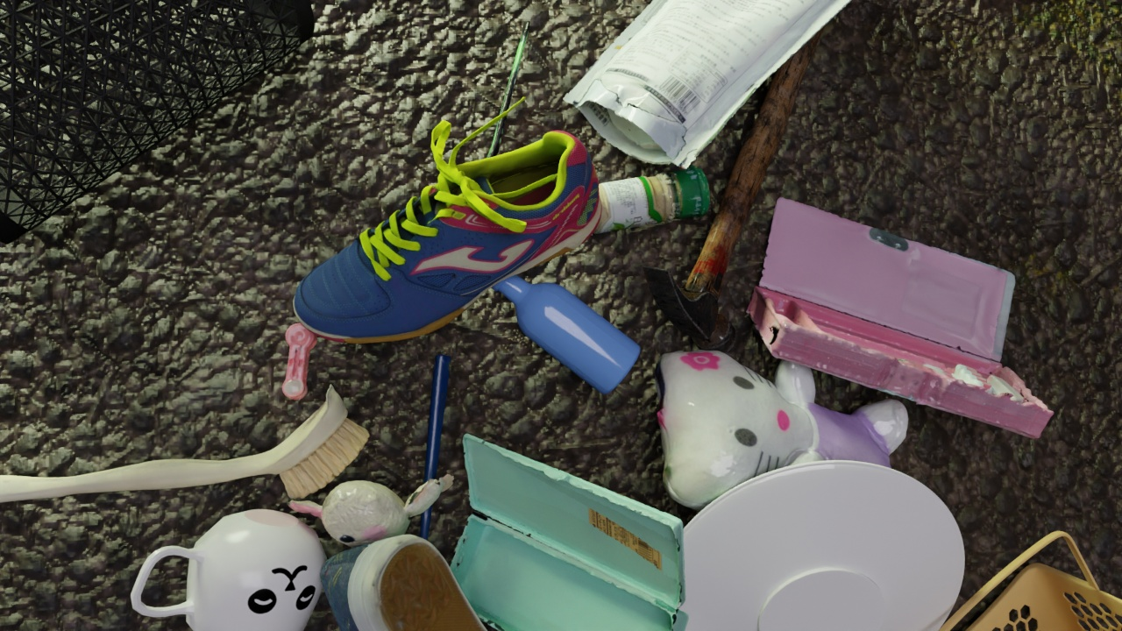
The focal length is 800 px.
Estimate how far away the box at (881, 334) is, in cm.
66.6
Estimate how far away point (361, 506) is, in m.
0.541
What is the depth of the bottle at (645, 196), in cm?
64.6
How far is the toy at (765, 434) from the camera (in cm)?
61.8
